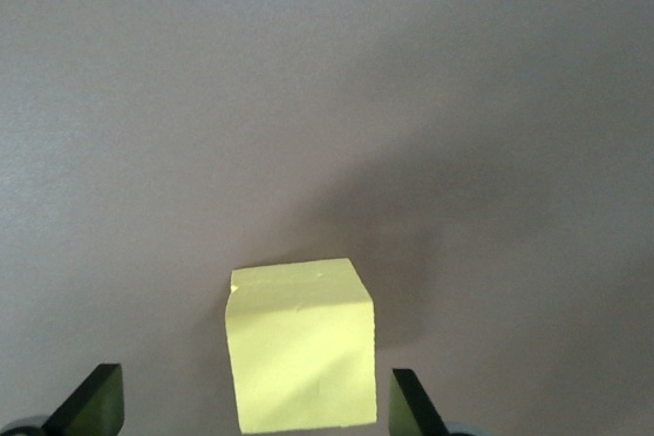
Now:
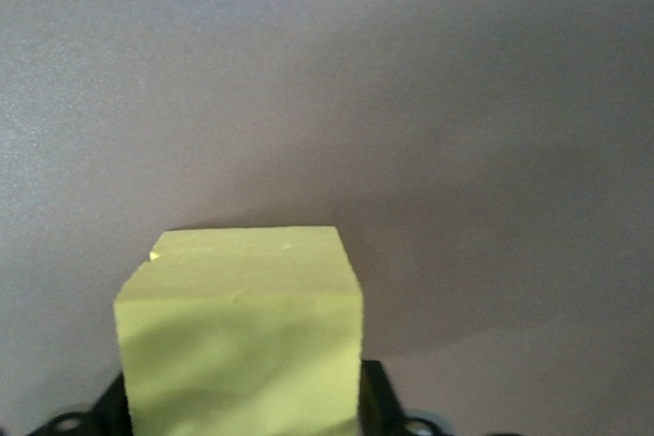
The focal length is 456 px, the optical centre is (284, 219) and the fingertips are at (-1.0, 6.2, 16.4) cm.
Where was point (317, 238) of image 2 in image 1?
[338, 267]
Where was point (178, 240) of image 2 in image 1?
[246, 276]
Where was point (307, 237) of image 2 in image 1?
[331, 267]
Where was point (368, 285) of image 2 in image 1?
[374, 296]
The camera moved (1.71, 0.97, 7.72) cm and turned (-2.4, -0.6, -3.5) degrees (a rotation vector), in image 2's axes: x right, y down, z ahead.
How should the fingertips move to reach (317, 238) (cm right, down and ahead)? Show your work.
In image 1: (338, 267)
Lens distortion: small
With the camera's turn undone = (338, 267) rotated by (2.4, 0.6, 3.5) degrees = (340, 251)
Parallax in x = 340 - 317 = 23 px
Pixels from centre = 340 - 284 = 56 px
Depth = (focal length * move right - pixels from centre * move ahead) / parallax = (456 * 1.71 - 56 * 7.72) / 23 = (779.76 - 432.32) / 23 = 347.44 / 23 = 15.1 cm
Right of the camera = (x - centre x) * depth / focal length = (317 - 284) * 15.1 / 456 = 1.1 cm
Down from the camera = (y - centre y) * depth / focal length = (238 - 219) * 15.1 / 456 = 0.6 cm
From the fingertips = (right, down, depth) - fingertips = (1.1, 0.6, 15.1) - (-1.0, 6.2, 16.4) = (2.1, -5.6, -1.3) cm
Between the fingers? no
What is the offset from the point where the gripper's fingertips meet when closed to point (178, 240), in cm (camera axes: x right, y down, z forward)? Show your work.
In image 1: (246, 276)
Lens distortion: small
With the camera's turn undone = (246, 276) rotated by (2.4, 0.6, 3.5) degrees = (248, 254)
Parallax in x = 248 - 178 = 70 px
Pixels from centre = 248 - 284 = -36 px
Depth = (focal length * move right - pixels from centre * move ahead) / parallax = (456 * 1.71 - (-36) * 7.72) / 70 = (779.76 - (-277.92)) / 70 = 1057.68 / 70 = 15.1 cm
Right of the camera = (x - centre x) * depth / focal length = (178 - 284) * 15.1 / 456 = -3.5 cm
Down from the camera = (y - centre y) * depth / focal length = (240 - 219) * 15.1 / 456 = 0.7 cm
From the fingertips = (right, down, depth) - fingertips = (-3.5, 0.7, 15.1) - (-1.0, 6.2, 16.4) = (-2.5, -5.5, -1.3) cm
Between the fingers? no
